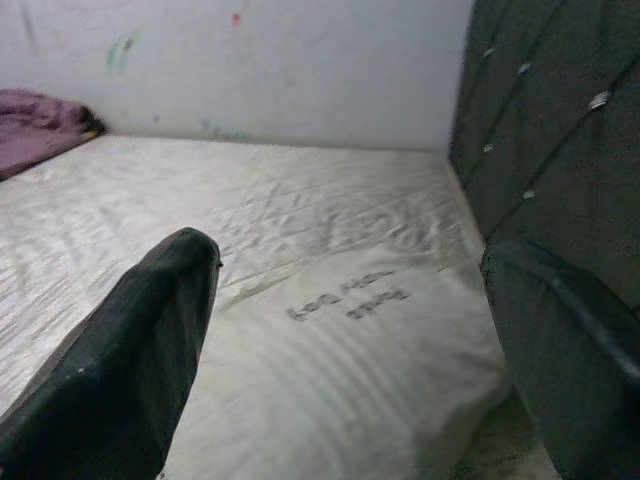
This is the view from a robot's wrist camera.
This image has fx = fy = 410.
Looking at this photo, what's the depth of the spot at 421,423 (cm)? 36.2 centimetres
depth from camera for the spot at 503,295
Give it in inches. 3.6 inches
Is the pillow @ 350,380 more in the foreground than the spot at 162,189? Yes
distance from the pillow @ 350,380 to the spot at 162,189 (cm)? 87.1 centimetres
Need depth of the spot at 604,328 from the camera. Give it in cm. 6.3 centimetres
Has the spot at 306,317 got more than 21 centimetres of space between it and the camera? Yes
